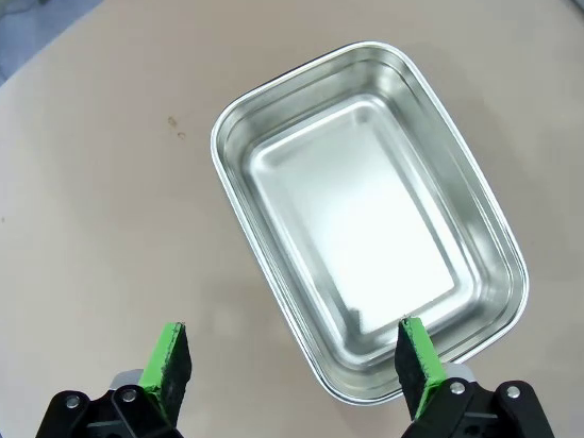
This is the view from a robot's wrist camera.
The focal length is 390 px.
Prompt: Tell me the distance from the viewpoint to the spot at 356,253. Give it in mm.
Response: Close to 245 millimeters.

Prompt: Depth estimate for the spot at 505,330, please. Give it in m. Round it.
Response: 0.18 meters or so.

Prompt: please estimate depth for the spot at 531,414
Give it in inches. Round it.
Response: About 3 inches from the camera.

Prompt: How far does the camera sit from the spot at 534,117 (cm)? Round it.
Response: Approximately 24 centimeters.

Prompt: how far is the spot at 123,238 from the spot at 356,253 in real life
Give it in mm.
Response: 167 millimeters or so.

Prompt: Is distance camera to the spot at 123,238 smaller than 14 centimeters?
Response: No.

